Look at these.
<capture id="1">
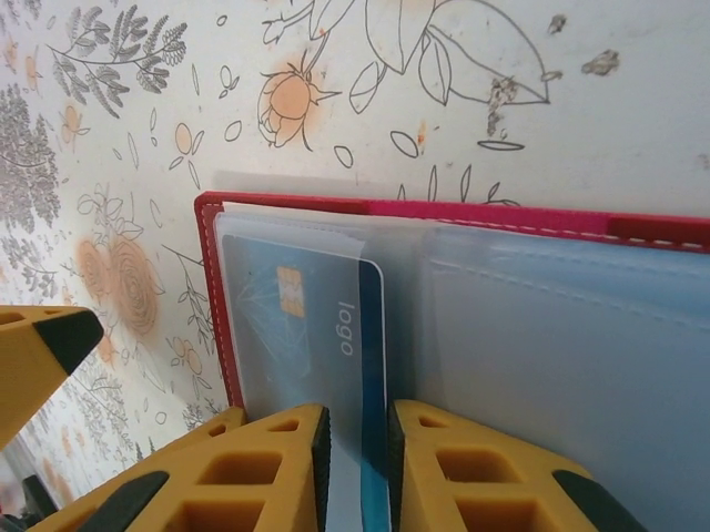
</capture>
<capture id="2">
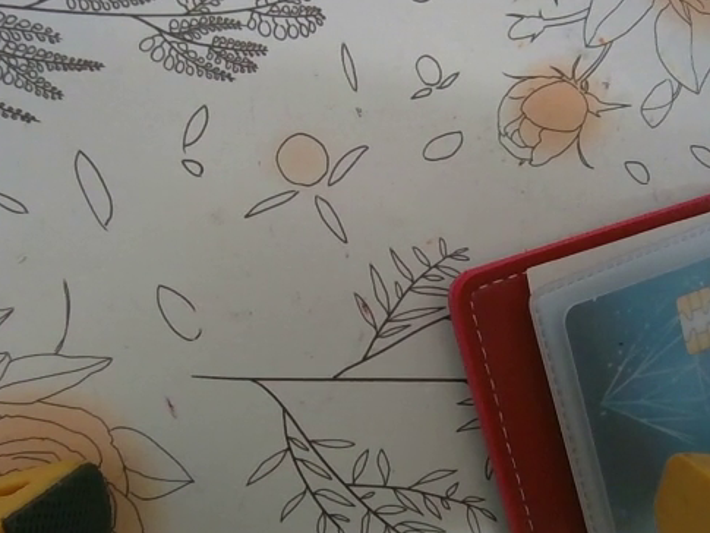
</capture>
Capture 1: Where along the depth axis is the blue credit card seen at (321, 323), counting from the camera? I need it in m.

0.099

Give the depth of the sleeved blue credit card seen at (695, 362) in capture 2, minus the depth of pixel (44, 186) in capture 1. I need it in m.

-0.121

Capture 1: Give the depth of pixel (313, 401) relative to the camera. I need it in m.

0.108

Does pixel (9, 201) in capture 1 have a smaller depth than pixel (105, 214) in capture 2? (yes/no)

No

